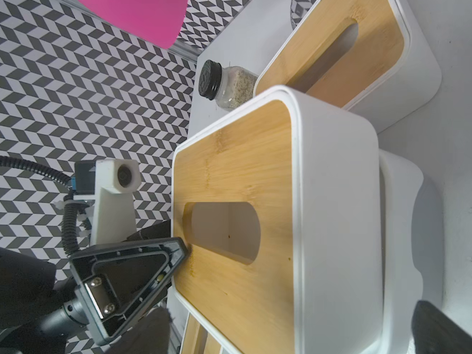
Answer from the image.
<question>Measured only along the gripper's pointing direction, how far away from the fingertips is the small jar at (226, 85) in m? Answer in a sentence.</question>
<answer>Looking down the gripper's axis, the fingertips are behind the small jar at (226, 85) by 0.252 metres.</answer>
<question>Give me the side offset to the small jar at (226, 85), measured from the fingertips. Answer in m. Answer in a sentence.</question>
<answer>The side-to-side move that centers the gripper on the small jar at (226, 85) is 0.063 metres to the left.</answer>
<question>For pointing straight at the small jar at (226, 85), is the needed shift up or down in the camera frame? Answer in a sentence.</question>
<answer>In this camera frame, the fingers aim at the small jar at (226, 85) once they move up.</answer>
